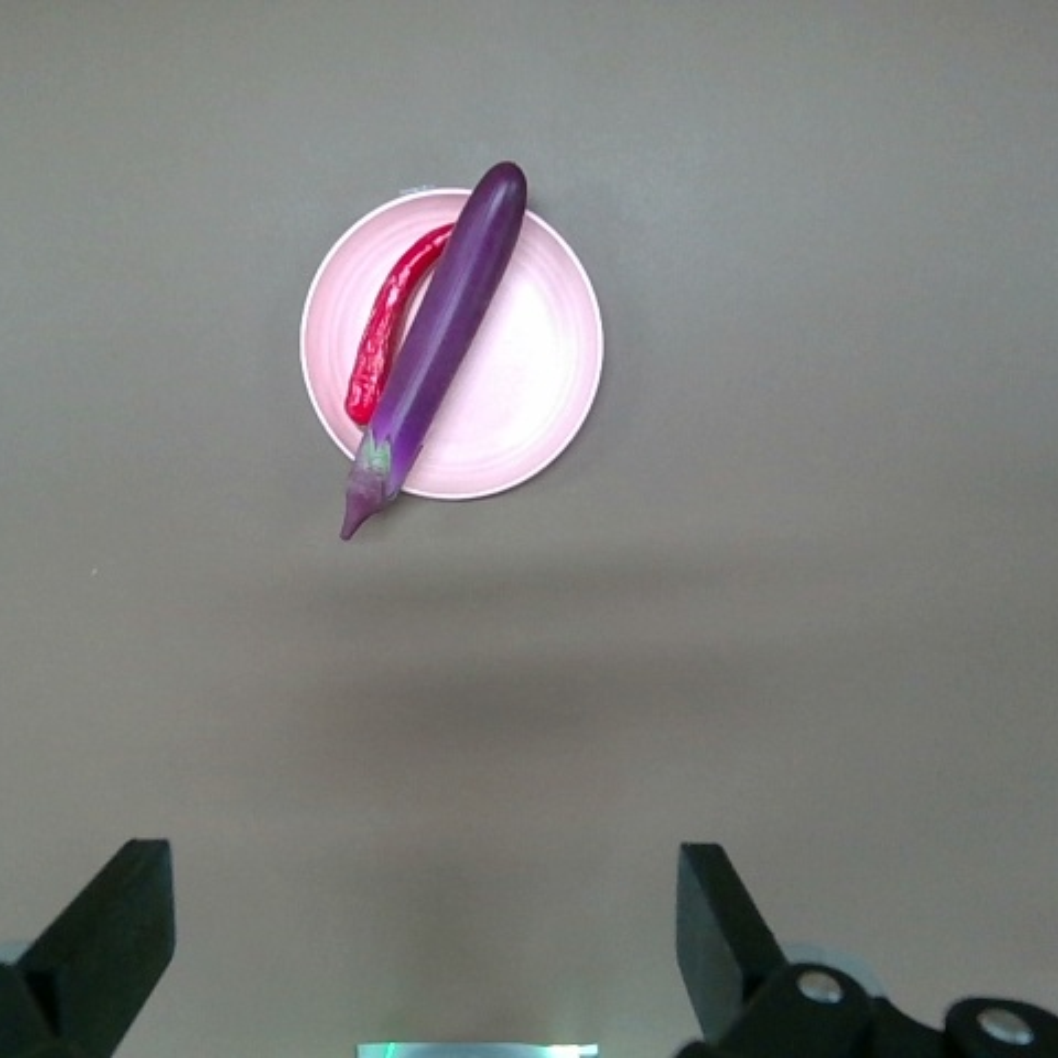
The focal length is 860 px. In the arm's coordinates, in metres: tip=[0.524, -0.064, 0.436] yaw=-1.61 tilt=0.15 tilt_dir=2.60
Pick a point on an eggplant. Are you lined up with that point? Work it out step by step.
Eggplant: pixel (439, 344)
Going straight down, the gripper lands at: (514, 488)
Offset right in the picture ≈ -0.043 m
Offset up in the picture ≈ 0.098 m
Picture right, in the arm's axes = (cos(yaw), sin(yaw)) = (cos(-1.61), sin(-1.61)) = (-0.039, -0.999)
Picture up, in the arm's axes = (-sin(yaw), cos(yaw)) = (0.999, -0.039)
Move = offset right × picture right + offset up × picture up = -0.043 × (-0.039, -0.999) + 0.098 × (0.999, -0.039) = (0.100, 0.039) m
Target = tip + move = (0.524, -0.064) + (0.100, 0.039) = (0.624, -0.025) m
Distance to move = √(0.100² + 0.039²) = 0.107 m
Lined up (within 0.02 m)? 0.107 ≥ 0.02, so no
